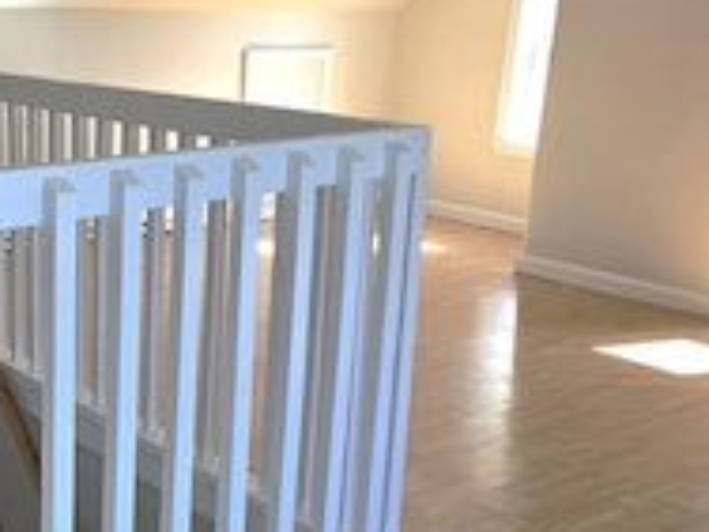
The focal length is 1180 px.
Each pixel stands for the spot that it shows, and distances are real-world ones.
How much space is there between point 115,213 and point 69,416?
354 millimetres

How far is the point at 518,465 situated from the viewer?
3464 millimetres

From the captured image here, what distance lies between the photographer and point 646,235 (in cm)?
549

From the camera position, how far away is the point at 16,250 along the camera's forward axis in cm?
349

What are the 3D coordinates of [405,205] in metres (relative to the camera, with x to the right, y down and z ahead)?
(0.09, -0.12, 2.49)

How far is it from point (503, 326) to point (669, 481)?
1.56 metres

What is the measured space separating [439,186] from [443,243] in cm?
89

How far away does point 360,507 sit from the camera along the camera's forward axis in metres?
2.56

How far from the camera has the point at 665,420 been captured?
3944 millimetres

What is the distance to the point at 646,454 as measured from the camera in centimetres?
363

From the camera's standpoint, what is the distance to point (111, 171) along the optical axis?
1.94 metres

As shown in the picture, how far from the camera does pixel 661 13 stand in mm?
5332

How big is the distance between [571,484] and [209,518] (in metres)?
1.00

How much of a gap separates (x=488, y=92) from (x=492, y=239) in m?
0.89

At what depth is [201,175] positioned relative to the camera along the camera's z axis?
2083mm

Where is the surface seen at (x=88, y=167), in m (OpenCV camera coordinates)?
(-0.44, -0.16, 1.91)

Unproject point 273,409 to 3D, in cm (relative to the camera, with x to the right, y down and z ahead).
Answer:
(-17, 29, 237)

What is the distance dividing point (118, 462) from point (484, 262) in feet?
14.0
